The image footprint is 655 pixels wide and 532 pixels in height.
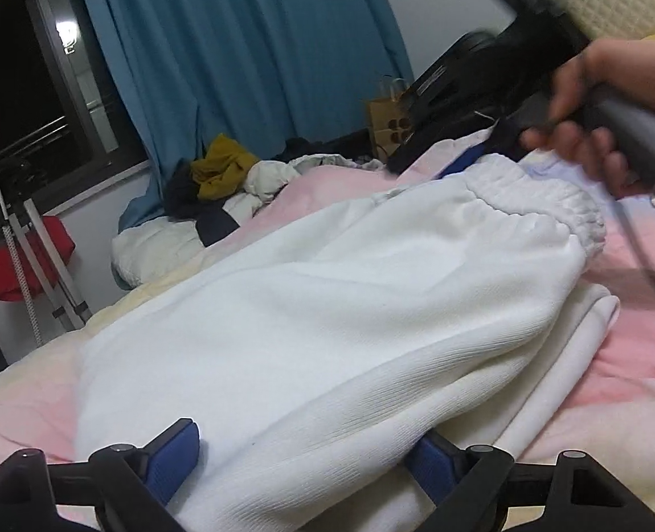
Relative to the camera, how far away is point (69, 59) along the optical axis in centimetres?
150.1

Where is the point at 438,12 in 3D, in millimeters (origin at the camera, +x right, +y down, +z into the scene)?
(525, -1206, 1697)

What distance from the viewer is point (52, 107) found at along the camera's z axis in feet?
4.964

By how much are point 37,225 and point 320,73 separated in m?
1.364

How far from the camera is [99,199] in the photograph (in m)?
1.534

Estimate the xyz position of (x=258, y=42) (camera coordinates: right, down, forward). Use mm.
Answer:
(-287, -1013, 1705)

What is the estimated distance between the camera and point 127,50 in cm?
138.9

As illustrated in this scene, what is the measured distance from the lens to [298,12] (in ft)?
5.704

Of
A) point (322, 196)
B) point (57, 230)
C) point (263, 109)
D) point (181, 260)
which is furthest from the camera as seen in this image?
point (263, 109)

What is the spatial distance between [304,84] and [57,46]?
3.802ft

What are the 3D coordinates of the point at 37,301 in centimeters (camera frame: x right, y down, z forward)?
(-109.7, 9.8, 134.2)

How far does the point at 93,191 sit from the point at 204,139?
0.497 meters

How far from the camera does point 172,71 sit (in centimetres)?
149.4

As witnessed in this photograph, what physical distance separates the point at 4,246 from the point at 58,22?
1.098 meters

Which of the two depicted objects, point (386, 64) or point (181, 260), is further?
point (386, 64)

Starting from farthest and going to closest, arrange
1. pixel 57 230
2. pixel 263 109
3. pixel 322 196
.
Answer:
1. pixel 263 109
2. pixel 57 230
3. pixel 322 196

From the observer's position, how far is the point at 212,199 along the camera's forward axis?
1.340 meters

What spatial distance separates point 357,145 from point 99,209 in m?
1.157

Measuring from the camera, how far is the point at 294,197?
2.392 ft

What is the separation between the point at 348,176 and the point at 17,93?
169.3cm

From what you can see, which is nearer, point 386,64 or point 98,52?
point 98,52

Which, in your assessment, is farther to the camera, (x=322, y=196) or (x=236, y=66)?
(x=236, y=66)

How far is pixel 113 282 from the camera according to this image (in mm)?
1568
